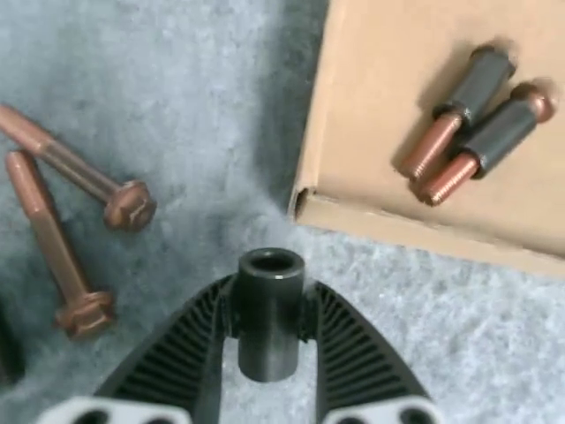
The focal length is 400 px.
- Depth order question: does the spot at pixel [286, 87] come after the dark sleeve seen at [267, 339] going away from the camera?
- yep
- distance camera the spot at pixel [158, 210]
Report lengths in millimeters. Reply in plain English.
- The z-distance from the camera to the spot at pixel [158, 210] is 154 mm.
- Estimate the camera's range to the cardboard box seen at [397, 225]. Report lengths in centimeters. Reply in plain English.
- The camera sees the cardboard box seen at [397, 225] at a depth of 13.1 cm.
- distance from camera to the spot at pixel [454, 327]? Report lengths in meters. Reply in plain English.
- The range from the camera to the spot at pixel [454, 327] is 0.155 m.
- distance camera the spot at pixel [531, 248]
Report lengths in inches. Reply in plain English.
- Measured from the camera, the spot at pixel [531, 248] is 6.5 in away.
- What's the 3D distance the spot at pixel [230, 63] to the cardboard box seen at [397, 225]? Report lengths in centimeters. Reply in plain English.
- Going straight from the spot at pixel [230, 63] to the cardboard box seen at [397, 225] covers 10.2 cm.
